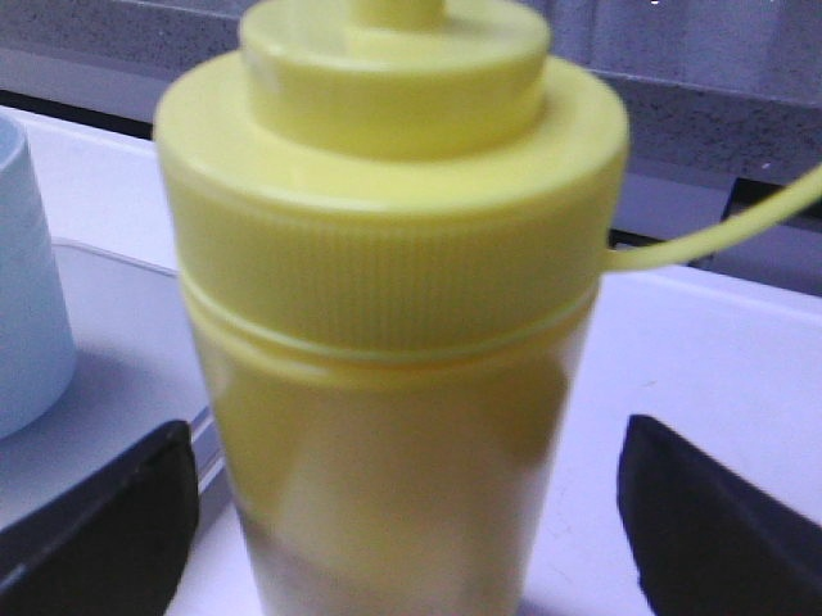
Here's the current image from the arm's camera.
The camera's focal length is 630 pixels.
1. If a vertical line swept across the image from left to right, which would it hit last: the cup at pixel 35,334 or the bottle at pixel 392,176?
the bottle
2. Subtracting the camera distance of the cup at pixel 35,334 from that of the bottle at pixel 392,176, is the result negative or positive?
negative
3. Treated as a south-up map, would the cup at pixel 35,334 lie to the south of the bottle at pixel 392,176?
no
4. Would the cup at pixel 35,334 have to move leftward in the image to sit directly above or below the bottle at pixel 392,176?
no
